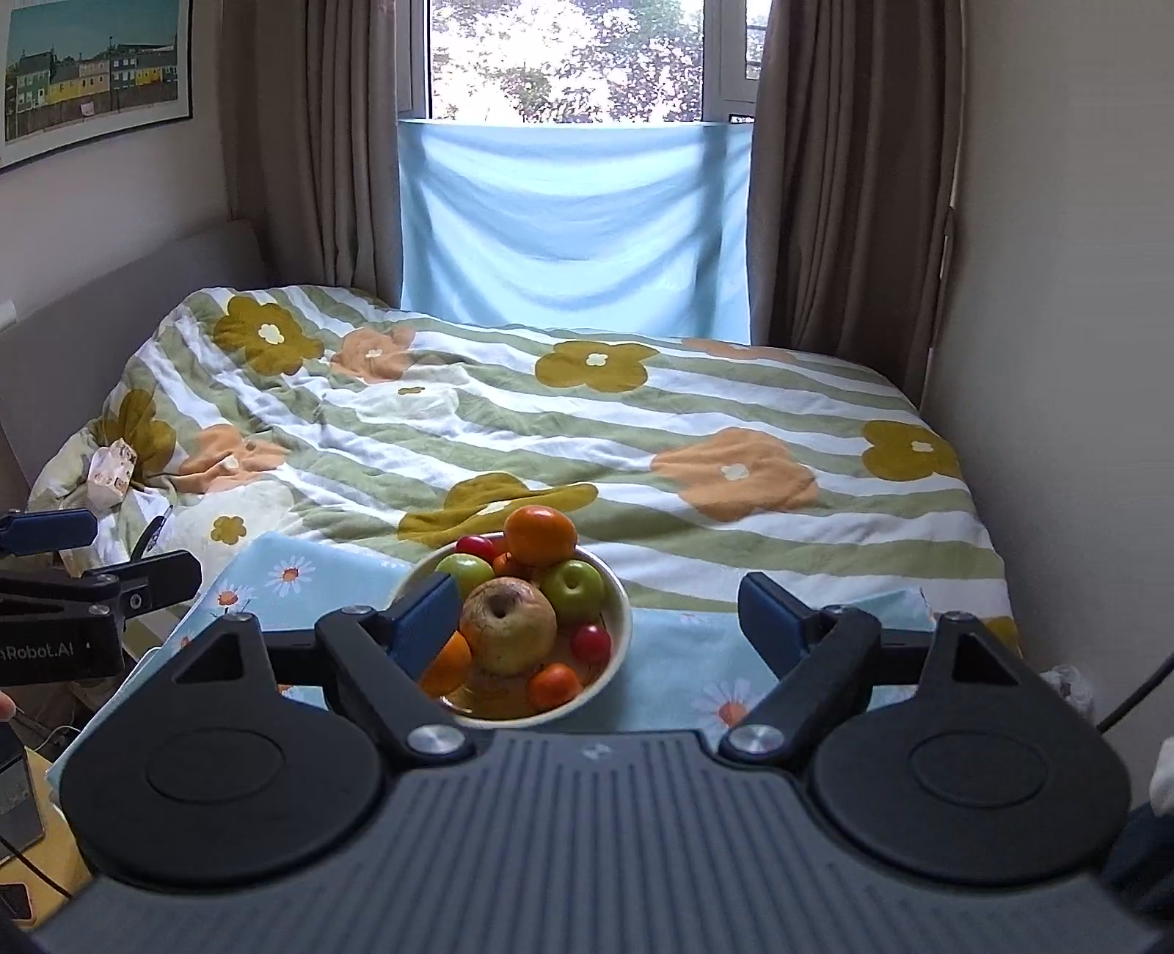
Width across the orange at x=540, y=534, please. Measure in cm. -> 5.9 centimetres.
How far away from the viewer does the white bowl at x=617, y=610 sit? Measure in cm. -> 41.3 centimetres.
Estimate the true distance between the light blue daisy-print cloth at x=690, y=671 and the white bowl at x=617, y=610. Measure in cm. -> 7.6 centimetres.
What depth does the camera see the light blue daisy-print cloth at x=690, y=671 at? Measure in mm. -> 398 millimetres.
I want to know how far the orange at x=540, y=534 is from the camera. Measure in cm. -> 42.7 centimetres.
